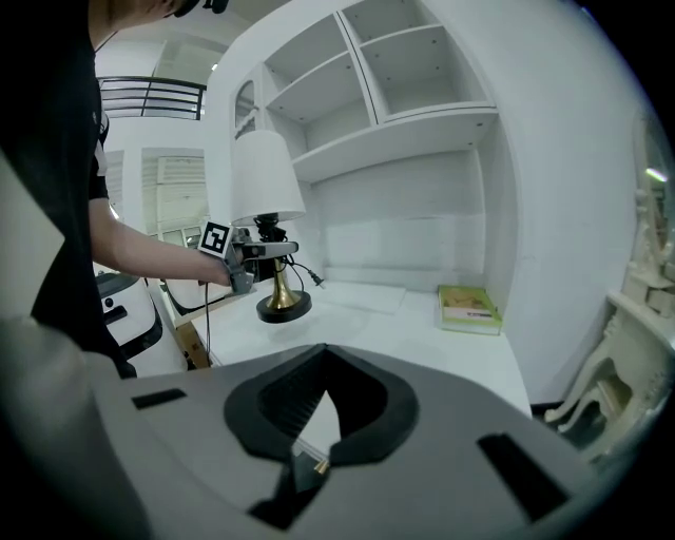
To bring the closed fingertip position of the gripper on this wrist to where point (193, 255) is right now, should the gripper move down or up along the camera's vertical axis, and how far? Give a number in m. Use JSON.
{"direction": "up", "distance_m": 0.077}

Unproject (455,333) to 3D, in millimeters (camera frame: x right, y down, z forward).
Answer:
(289, 160, 319)

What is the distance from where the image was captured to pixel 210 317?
53.5 centimetres

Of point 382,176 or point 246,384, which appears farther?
point 382,176

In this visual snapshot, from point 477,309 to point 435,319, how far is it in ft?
0.407

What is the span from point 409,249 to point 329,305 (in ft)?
1.213

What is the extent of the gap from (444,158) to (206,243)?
73.7cm

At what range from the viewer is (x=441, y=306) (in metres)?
0.398

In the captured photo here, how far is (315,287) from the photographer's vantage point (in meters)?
0.732

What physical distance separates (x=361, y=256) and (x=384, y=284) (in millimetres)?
157

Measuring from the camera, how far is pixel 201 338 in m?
0.421

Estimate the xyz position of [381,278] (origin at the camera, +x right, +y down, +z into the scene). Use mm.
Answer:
(190, 46, 657)

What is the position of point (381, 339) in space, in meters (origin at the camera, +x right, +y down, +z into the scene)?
(0.108, 0.170, 0.356)

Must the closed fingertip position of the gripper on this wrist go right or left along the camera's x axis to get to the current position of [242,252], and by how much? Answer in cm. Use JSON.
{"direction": "left", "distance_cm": 18.4}

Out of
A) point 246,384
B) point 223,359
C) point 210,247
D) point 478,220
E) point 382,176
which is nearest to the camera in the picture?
point 246,384

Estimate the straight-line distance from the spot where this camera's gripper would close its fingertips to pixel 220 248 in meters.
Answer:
0.280

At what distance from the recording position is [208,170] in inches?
49.35

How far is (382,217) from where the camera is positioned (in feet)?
2.001

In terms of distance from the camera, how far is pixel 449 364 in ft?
0.801

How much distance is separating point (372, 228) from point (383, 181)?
0.191 metres

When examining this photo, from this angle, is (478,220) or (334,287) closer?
(478,220)

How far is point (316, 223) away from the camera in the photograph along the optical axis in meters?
0.769

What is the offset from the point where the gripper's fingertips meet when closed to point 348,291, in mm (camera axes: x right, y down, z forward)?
(57, 43, 530)

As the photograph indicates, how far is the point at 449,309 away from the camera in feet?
1.233

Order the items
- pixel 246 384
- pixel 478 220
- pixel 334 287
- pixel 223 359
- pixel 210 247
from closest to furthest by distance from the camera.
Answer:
pixel 246 384
pixel 210 247
pixel 223 359
pixel 478 220
pixel 334 287

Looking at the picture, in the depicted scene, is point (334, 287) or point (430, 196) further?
point (334, 287)

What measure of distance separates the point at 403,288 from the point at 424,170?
1.480 feet
